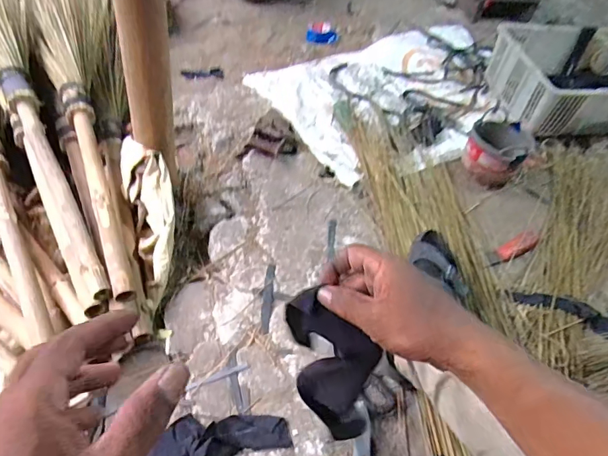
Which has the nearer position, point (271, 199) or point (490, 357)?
point (490, 357)

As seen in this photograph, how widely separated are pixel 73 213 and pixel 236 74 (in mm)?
676

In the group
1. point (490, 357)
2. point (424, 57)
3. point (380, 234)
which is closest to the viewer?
point (490, 357)

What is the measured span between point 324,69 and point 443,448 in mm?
1010

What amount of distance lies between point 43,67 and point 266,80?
538 mm

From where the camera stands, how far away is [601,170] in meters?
1.157

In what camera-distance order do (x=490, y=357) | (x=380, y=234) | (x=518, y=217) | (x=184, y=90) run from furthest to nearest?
(x=184, y=90) > (x=518, y=217) > (x=380, y=234) > (x=490, y=357)

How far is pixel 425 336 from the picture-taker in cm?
34.4

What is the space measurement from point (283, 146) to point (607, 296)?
2.474 ft

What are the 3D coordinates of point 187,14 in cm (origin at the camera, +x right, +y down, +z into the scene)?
(-37.8, -69.1, 148.2)

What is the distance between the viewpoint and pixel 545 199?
1064 millimetres

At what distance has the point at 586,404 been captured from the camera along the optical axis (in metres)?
0.303

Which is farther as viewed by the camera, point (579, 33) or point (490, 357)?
point (579, 33)

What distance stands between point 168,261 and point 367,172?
0.480 m

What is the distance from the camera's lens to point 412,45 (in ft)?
4.562

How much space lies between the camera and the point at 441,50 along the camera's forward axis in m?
1.388

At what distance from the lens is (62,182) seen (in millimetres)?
854

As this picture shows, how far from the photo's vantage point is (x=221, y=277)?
0.865m

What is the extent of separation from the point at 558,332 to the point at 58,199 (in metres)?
0.950

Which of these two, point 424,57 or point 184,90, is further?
point 424,57

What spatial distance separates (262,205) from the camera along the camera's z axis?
96.6 cm

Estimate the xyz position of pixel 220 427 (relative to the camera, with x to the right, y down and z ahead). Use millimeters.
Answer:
(-124, 297, 678)

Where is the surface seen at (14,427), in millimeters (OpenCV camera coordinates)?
(-136, 94, 215)
